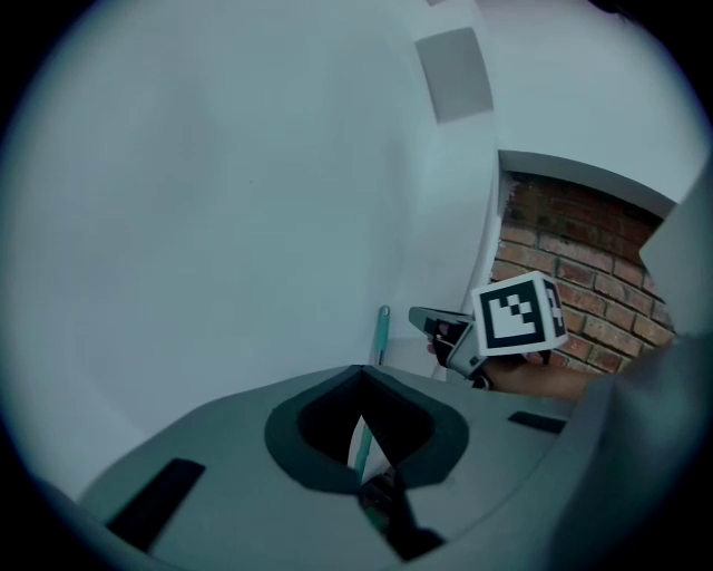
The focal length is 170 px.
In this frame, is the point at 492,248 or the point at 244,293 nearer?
the point at 244,293

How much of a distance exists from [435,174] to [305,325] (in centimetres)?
41.1

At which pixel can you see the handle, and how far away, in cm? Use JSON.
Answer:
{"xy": [382, 332], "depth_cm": 35.9}

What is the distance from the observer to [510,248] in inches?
14.06

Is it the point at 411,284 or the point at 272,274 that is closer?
the point at 272,274

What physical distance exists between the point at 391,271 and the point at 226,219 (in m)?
0.296

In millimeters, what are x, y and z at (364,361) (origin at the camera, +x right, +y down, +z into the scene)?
(17, 188, 384)

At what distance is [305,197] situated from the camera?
0.184 m

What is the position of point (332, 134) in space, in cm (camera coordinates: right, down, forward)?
(-3.2, -19.2, 17.2)

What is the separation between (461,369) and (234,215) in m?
0.274

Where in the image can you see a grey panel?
(456, 71)

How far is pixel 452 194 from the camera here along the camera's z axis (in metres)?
0.299

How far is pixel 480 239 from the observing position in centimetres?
26.5

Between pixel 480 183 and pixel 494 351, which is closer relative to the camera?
pixel 494 351

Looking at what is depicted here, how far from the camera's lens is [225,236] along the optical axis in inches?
5.45

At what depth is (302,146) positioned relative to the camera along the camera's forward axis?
15.6 centimetres

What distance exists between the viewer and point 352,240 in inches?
10.09

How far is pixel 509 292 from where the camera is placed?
11.7 centimetres

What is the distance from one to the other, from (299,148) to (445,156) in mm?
334
